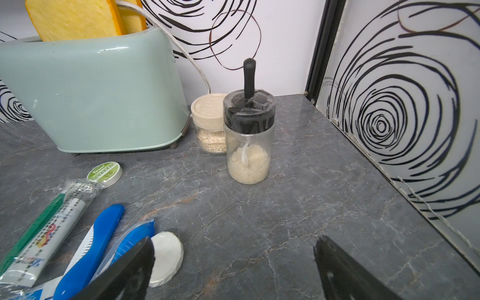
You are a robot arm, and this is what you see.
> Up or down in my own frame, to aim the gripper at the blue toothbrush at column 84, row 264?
down
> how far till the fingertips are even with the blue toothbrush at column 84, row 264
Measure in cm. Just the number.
4.2
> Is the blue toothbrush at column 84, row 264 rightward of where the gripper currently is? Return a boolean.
False
